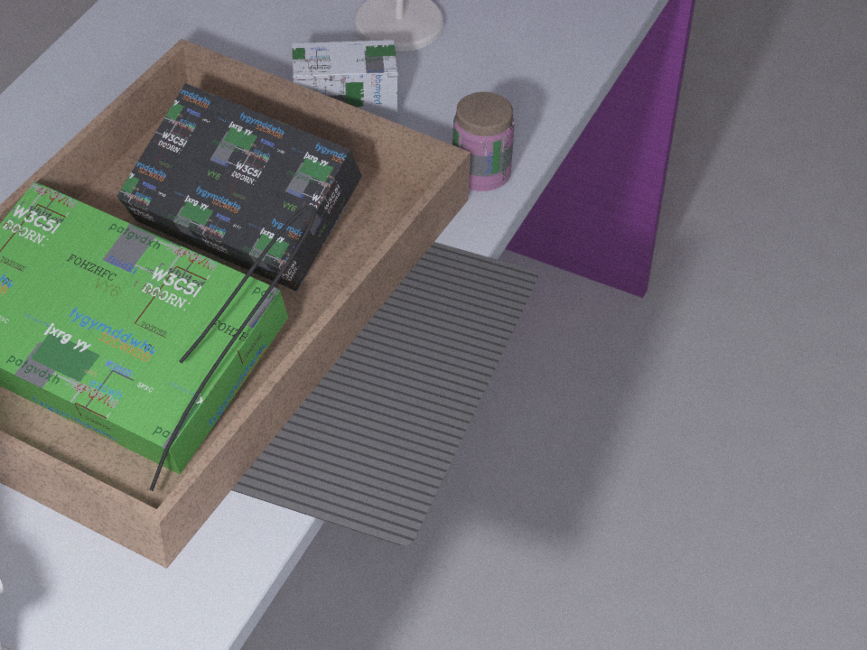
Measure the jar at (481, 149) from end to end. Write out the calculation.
Physical span: about 11.5 cm
Endpoints: (479, 191), (486, 92)
Span in pixels = sqrt((486 - 479)^2 + (191 - 92)^2) = 99 px
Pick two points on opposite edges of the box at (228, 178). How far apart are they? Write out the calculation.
Physical span: about 22.9 cm
Endpoints: (148, 143), (334, 225)
Span in pixels = sqrt((334 - 148)^2 + (225 - 143)^2) = 203 px
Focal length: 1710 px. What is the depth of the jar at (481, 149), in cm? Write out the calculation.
Distance from the camera = focal length * physical span / span in pixels = 1710 * 11.5 / 99 = 198.6 cm
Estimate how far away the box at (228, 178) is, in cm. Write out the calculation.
Distance from the camera = focal length * physical span / span in pixels = 1710 * 22.9 / 203 = 192.9 cm
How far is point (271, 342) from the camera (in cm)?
183.4
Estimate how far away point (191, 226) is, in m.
1.866
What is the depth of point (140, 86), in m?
2.006
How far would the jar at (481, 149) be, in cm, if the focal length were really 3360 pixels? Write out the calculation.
Distance from the camera = focal length * physical span / span in pixels = 3360 * 11.5 / 99 = 390.3 cm
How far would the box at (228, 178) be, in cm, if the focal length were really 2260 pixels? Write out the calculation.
Distance from the camera = focal length * physical span / span in pixels = 2260 * 22.9 / 203 = 254.9 cm
